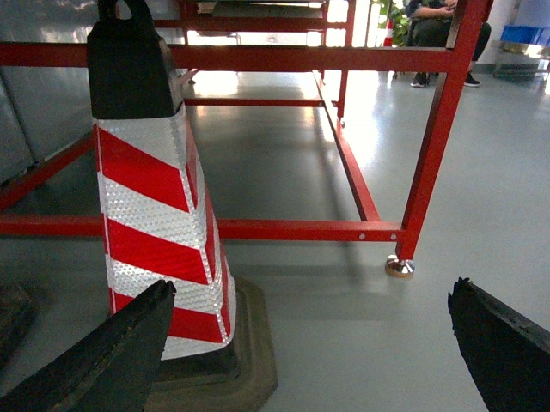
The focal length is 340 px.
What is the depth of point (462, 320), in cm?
10.3
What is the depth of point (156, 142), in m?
0.46
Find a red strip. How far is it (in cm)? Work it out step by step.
Location: (126, 165)
Opposite edges: (100, 150), (184, 194)
Span in the image = sqrt((184 - 100)^2 + (194 - 150)^2) = 95 px
Physical span: about 12.4 cm
Distance from the camera = focal length * physical span / span in the image = 340 * 12.4 / 95 = 44.4 cm
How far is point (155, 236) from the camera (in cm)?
51.7
